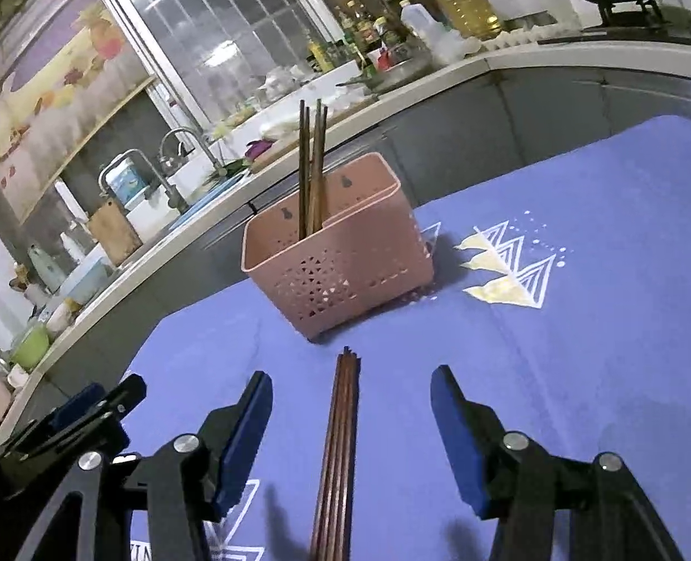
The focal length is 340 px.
**Of the point at <145, 142> and the point at <243, 360>, which is a longer way from the camera?**
the point at <145, 142>

**Please give distance of the point at <407, 243> from the point at <388, 40>. In inches, please.**
42.5 inches

**Which has the larger depth value, the point at <388, 40> or the point at <462, 411>?**
the point at <388, 40>

**please estimate depth for the point at <79, 443>
In inches, please.**
4.3 inches

**Any idea how far the point at <462, 411> is from the point at <145, 142>? In inches, please.**
63.1 inches

**Check whether the distance from the camera to the point at <341, 462> exceeds 5 inches. Answer yes or no.**
yes

**Depth estimate for the point at <407, 243>, please. In inches, please.**
12.0 inches

